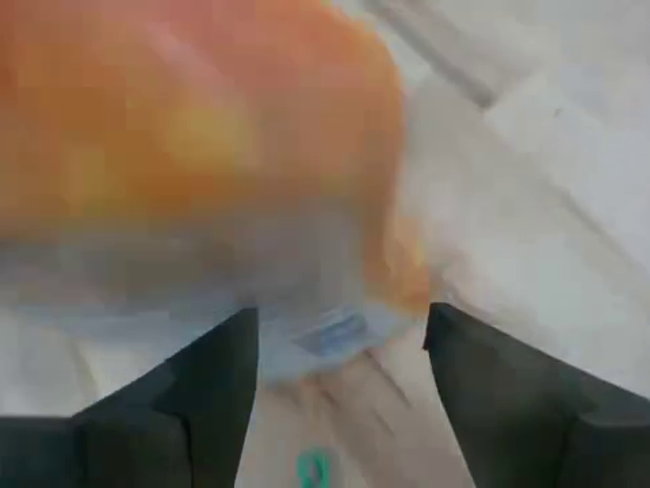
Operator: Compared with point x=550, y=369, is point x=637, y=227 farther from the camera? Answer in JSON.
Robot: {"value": true}
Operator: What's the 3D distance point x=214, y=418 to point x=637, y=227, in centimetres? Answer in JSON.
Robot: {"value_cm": 17.2}
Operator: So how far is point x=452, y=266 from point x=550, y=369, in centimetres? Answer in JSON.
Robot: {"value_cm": 11.0}
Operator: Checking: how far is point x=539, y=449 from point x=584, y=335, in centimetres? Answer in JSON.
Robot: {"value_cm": 11.5}
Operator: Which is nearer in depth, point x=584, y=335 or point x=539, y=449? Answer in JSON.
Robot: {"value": "point x=539, y=449"}
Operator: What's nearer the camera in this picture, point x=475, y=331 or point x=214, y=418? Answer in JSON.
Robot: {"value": "point x=214, y=418"}
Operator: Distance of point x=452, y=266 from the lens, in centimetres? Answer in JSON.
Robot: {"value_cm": 18.1}
